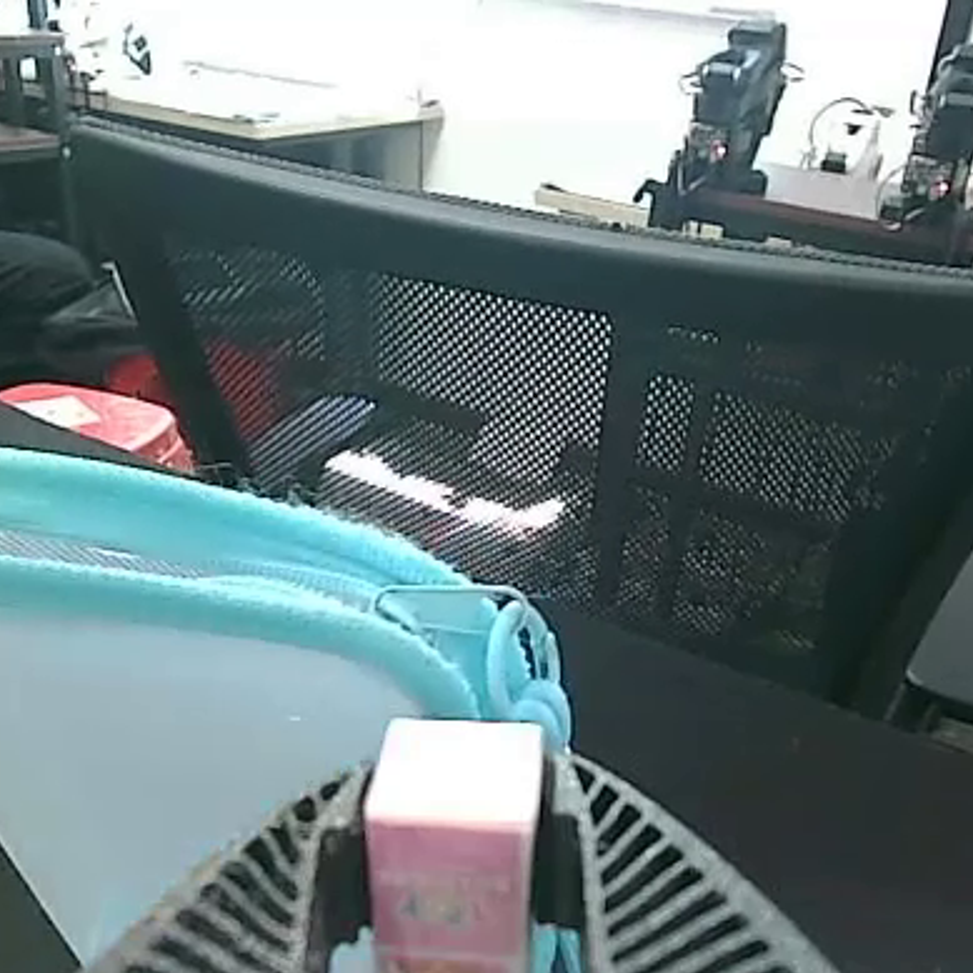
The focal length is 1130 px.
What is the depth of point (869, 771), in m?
0.444
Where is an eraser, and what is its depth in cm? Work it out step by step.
Location: (453, 939)
Endpoints: (376, 957), (528, 965)
Apparent size = √((528 - 376)² + (965 - 957)²) = 152 px
Actual size ≈ 1.7 cm
Depth = focal length × actual size / apparent size = 1130 × 1.7 / 152 = 12.6 cm
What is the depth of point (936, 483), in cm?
49.9
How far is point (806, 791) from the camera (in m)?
0.434
